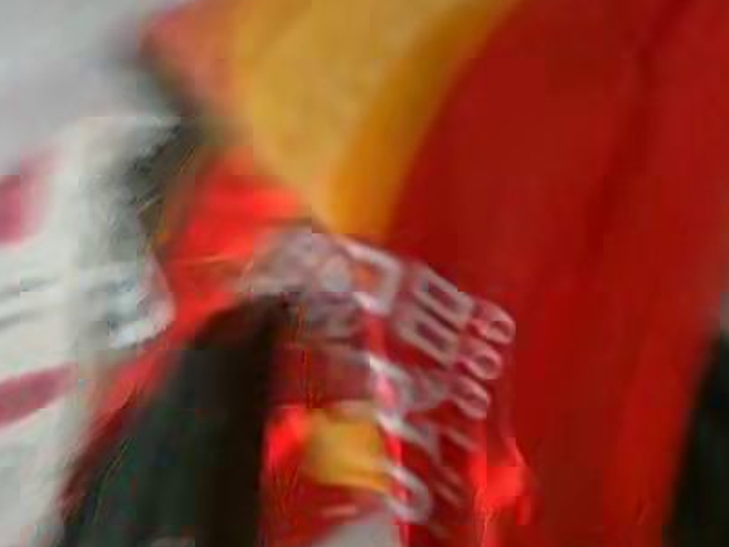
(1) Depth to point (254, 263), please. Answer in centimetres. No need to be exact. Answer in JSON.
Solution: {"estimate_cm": 11}
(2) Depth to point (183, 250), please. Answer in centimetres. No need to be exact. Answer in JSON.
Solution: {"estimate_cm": 11}
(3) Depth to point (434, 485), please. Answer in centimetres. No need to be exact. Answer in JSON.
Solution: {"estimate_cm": 8}
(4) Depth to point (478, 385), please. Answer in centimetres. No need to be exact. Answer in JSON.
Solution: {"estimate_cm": 8}
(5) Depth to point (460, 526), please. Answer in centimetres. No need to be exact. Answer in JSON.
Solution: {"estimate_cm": 8}
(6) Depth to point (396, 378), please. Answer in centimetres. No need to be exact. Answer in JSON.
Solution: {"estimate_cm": 8}
